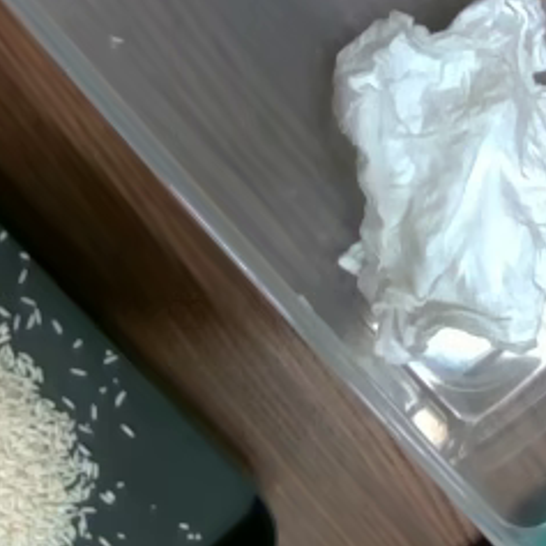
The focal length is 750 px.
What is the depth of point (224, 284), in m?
0.314
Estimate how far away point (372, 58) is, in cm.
26.4
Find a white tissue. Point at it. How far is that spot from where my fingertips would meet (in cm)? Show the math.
Where the fingertips would meet: pixel (310, 531), depth ≈ 9.5 cm
White tissue: pixel (482, 141), depth ≈ 26.0 cm
Forward = object depth - fingertip depth = 26.0 - 9.5 = 16.5 cm
Right of the fingertips ≈ 5.8 cm
Down from the fingertips ≈ -7.7 cm
Straight-line distance = sqrt(forward^2 + right^2 + down^2) = sqrt(16.5^2 + 5.8^2 + (-7.7)^2) = 19.1 cm
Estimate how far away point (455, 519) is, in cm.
32.9
